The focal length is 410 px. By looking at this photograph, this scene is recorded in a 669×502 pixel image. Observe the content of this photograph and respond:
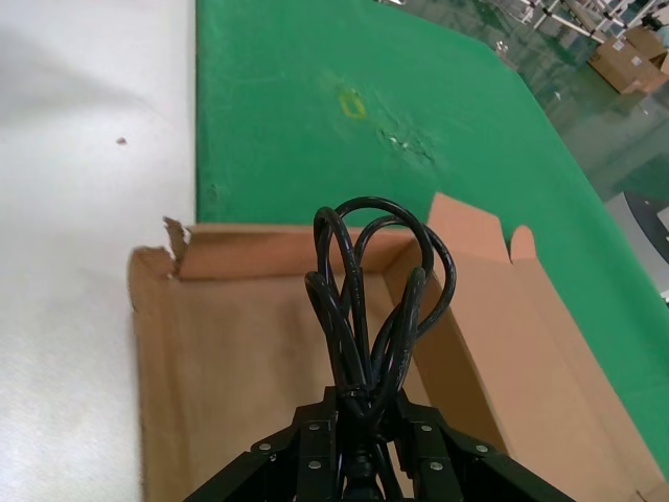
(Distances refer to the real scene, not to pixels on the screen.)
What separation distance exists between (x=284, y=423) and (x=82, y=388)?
0.117m

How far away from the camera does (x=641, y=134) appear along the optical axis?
3.435 m

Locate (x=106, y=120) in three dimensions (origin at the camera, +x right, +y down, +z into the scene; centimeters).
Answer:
(-18.7, -10.8, 32.9)

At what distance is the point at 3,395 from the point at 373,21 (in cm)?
64.5

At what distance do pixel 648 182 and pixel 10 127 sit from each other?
11.954 ft

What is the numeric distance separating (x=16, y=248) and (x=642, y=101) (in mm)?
5112

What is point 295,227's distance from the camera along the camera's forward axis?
273 millimetres

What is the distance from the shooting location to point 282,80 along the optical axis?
0.448 metres

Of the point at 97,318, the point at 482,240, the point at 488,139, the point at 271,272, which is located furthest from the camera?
the point at 488,139

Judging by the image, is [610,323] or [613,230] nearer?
[610,323]

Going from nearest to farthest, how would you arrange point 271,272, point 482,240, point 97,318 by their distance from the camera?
1. point 97,318
2. point 271,272
3. point 482,240

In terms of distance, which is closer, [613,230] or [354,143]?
[354,143]

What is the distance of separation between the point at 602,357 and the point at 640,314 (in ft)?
0.397

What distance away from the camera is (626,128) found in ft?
11.113

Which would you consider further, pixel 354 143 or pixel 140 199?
pixel 354 143

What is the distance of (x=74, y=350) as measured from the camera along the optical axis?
0.764ft

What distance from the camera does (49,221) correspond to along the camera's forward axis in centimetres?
26.7

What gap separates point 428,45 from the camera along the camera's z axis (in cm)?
66.9

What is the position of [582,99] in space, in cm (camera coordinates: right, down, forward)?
(202.5, -126.4, 333.5)

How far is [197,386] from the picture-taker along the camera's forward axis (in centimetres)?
24.4

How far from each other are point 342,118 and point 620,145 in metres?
3.504

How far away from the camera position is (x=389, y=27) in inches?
25.29

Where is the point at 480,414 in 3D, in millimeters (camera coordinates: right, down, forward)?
(97, 109, 276)
